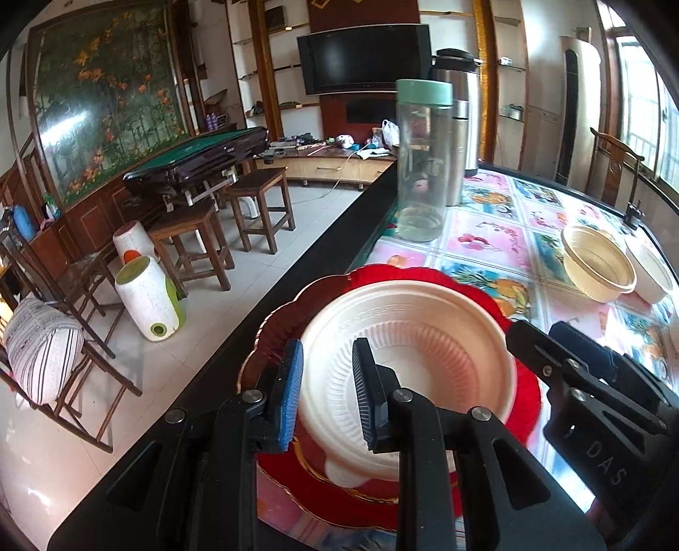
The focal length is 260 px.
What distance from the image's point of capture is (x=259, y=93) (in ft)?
7.796

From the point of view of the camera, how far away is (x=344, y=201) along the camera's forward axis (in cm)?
212.9

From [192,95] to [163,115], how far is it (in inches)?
20.89

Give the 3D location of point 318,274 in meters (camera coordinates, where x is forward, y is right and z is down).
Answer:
(0.299, -0.009, -0.004)

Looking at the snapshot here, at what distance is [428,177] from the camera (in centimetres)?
27.7

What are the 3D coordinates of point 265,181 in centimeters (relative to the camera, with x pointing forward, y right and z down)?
(146.6, -36.4, -57.6)

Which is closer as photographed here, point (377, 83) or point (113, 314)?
point (113, 314)

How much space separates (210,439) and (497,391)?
15.7 centimetres

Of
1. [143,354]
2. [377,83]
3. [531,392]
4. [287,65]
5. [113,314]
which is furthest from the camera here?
[287,65]

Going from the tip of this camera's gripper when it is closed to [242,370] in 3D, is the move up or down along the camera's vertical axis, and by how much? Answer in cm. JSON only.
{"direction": "down", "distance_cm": 2.5}

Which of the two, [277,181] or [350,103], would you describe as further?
[350,103]

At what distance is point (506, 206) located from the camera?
0.397 m

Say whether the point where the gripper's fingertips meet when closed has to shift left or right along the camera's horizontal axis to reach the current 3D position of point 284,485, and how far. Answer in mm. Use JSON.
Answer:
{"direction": "left", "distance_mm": 21}

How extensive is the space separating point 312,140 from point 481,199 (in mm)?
2548

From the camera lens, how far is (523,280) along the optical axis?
0.253 metres

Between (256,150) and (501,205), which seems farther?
(256,150)

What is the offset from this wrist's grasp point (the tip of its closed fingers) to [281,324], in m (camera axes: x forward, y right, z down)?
(0.062, -0.033, 0.000)

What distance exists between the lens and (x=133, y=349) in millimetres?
1147

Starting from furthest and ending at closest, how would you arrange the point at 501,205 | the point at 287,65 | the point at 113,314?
the point at 287,65, the point at 113,314, the point at 501,205

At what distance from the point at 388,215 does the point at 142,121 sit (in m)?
3.073

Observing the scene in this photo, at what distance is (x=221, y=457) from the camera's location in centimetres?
5.1

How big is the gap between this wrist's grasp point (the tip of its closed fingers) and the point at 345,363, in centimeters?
5.8

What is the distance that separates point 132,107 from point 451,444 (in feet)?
10.725

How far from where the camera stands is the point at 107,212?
183.7 cm

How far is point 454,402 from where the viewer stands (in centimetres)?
15.6

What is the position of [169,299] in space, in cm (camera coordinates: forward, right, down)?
(119.7, -81.7, 11.4)

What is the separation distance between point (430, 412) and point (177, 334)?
1444mm
